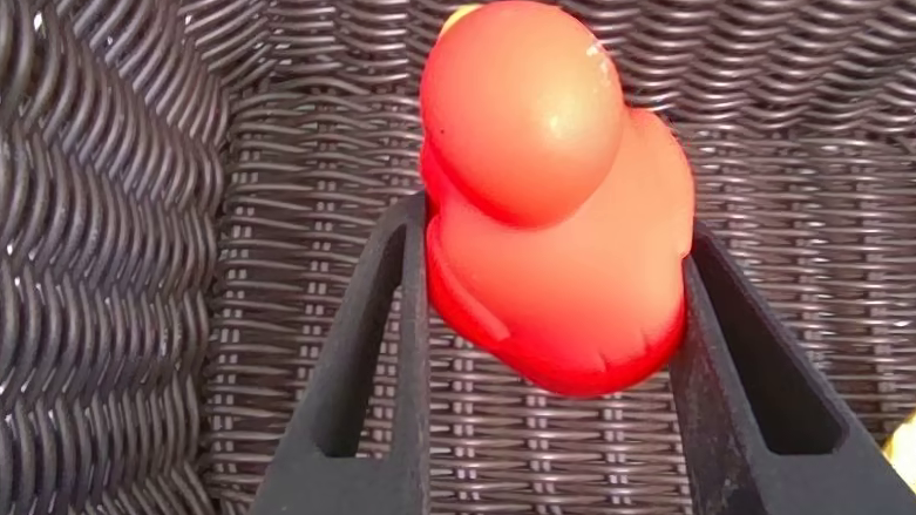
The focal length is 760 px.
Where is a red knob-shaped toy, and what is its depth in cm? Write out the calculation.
Pixel: (550, 178)
Endpoints: (554, 6), (560, 393)
Apparent size = √((560 - 554)² + (393 - 6)²) = 387 px
Actual size ≈ 5.2 cm
Distance = focal length · actual size / apparent size = 760 · 5.2 / 387 = 10.2 cm
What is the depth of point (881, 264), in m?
0.236
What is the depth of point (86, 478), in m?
0.150
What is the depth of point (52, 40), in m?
0.139
